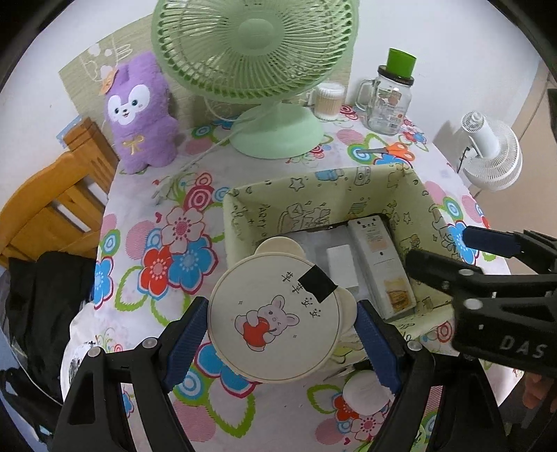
Between the floral bench at <146, 216> and the fabric bin at <411, 195>, the one more in the foreground is the fabric bin.
The spot at pixel <327, 341> lies at roughly 10.3 centimetres from the camera.
Seen from the camera, the spot at pixel <202, 245> lies at a depth of 26.5 centimetres.
The spot at pixel <181, 252> has a depth from the camera of 26.1 centimetres.
In the comparison between the green fan at <258, 63> and the spot at pixel <354, 82>, the closer to the camera is the green fan at <258, 63>.
Relative to the camera, the spot at pixel <424, 272> sits at a depth of 9.7 centimetres.
The spot at pixel <368, 91> is at a depth of 32.5 centimetres.
The depth of the spot at pixel <116, 245> is 26.7 centimetres.
